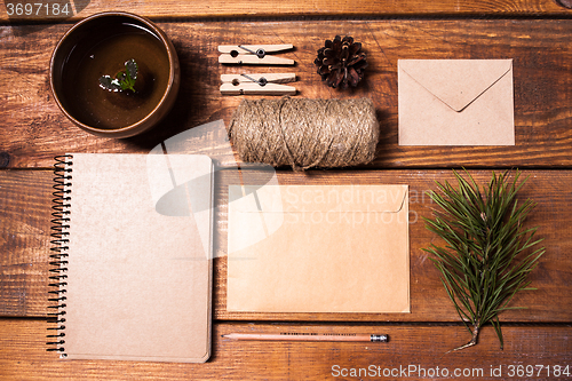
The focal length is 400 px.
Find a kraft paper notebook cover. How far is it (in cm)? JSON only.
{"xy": [135, 256], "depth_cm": 43.0}
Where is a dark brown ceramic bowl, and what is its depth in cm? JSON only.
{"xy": [110, 60], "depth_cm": 42.6}
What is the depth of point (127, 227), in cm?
43.2
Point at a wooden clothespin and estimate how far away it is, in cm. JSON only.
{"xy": [257, 84], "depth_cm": 44.1}
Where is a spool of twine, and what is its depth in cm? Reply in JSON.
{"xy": [306, 132], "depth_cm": 40.4}
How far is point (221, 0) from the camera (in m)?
0.448
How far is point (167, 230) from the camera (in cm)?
43.2
